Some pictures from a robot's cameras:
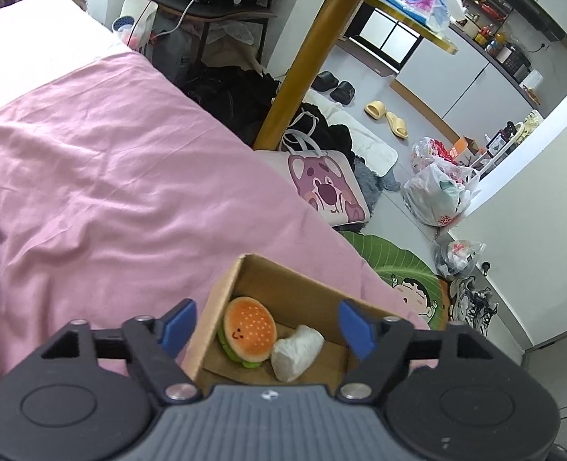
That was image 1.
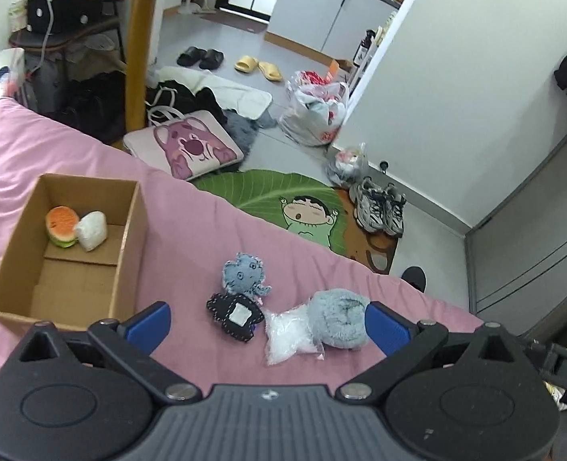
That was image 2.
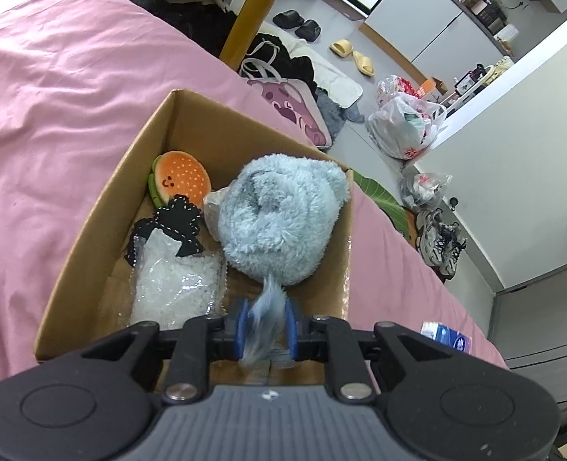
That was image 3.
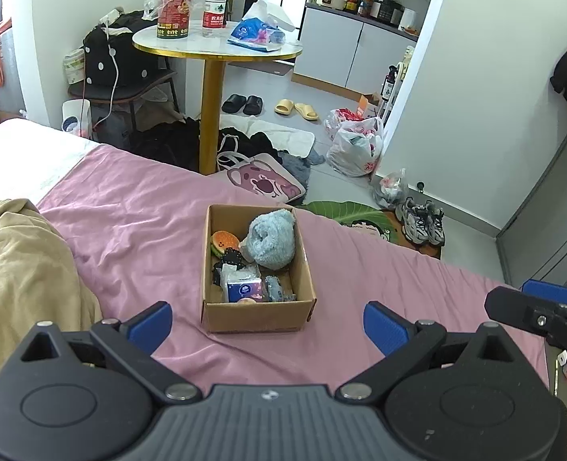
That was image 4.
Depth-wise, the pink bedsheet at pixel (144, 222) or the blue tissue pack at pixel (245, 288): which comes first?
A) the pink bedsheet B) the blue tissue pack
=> B
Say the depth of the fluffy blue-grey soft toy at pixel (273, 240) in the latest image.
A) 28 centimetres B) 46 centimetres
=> B
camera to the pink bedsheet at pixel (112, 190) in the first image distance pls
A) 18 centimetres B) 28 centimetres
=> B
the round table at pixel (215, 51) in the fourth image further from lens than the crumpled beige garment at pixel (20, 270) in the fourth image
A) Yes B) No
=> A
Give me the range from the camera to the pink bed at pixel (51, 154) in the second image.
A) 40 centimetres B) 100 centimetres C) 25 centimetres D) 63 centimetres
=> A
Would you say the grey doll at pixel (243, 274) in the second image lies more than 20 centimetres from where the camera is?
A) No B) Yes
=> B
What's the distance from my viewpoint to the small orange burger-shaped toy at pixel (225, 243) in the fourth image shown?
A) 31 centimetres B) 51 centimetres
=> B
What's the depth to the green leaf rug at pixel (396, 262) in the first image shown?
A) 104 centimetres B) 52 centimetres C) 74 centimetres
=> A
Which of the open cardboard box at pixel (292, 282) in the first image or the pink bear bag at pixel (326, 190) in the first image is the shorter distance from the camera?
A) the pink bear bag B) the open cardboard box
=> B
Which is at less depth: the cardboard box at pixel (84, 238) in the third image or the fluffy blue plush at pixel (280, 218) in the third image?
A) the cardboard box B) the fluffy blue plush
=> A
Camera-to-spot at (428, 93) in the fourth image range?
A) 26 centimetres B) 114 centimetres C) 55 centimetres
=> B
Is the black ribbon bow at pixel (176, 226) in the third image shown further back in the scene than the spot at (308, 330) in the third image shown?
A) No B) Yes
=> B
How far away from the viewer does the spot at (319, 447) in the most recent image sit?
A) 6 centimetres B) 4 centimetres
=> B
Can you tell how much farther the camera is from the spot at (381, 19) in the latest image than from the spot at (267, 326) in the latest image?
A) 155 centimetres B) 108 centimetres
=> A
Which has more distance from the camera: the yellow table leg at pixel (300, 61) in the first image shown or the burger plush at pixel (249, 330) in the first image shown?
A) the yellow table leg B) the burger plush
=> A
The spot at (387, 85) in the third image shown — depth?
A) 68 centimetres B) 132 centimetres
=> B
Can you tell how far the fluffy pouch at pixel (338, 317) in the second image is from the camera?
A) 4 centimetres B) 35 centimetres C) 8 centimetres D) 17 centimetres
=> B
